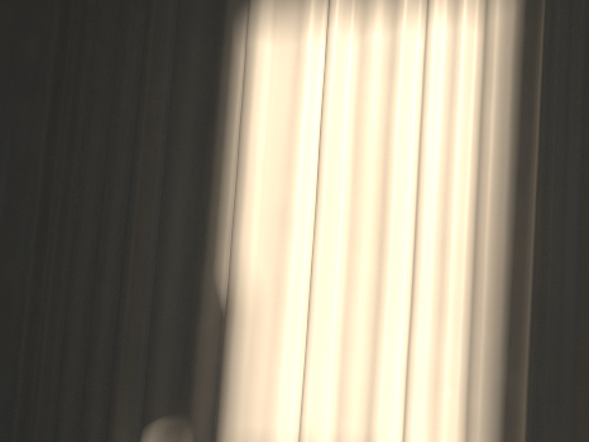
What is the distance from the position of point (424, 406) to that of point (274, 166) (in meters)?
1.84

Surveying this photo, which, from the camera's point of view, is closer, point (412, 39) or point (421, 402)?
point (421, 402)

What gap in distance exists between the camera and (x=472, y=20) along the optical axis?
266 inches

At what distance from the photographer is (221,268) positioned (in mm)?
7190

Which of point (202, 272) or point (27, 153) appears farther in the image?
point (27, 153)

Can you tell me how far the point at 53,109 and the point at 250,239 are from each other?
6.17ft

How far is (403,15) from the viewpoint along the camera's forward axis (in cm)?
693

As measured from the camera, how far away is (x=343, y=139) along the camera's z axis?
22.9 feet

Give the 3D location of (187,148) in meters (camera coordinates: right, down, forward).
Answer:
(-0.68, -0.46, 7.45)

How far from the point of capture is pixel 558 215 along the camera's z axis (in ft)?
20.4

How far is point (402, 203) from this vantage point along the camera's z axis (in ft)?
22.0

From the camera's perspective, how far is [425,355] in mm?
6362

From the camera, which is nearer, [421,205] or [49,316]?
[421,205]

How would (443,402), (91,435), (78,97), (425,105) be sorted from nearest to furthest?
(443,402), (425,105), (91,435), (78,97)

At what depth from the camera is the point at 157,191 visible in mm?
7566

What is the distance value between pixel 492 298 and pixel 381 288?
70 centimetres

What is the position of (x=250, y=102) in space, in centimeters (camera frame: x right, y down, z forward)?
(-27, -74, 726)

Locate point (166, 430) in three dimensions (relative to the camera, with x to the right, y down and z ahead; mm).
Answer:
(-812, 1323, 7038)

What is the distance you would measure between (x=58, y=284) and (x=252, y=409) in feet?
5.67

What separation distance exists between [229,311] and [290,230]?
2.06ft

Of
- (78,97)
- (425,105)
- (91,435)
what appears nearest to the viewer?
(425,105)

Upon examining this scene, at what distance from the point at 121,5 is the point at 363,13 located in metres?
1.81

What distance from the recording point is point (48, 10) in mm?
8272
